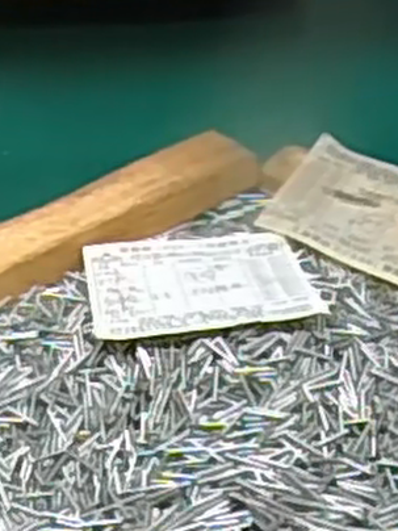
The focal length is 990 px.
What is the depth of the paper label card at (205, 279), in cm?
50.1
